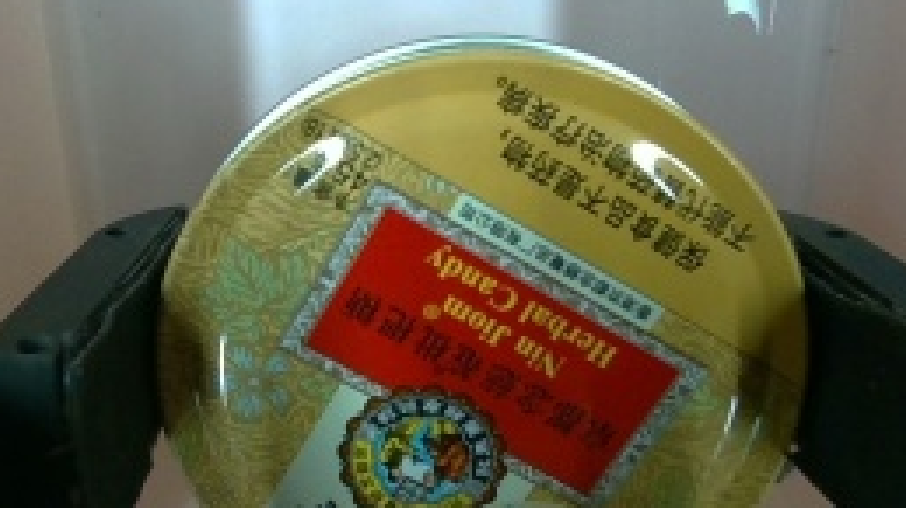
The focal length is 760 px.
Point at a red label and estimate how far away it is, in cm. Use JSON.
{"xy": [435, 317], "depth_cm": 7.1}
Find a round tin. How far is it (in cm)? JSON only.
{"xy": [484, 331], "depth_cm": 7.1}
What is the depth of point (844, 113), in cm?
14.5
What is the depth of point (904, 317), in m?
0.063
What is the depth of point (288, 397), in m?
0.073
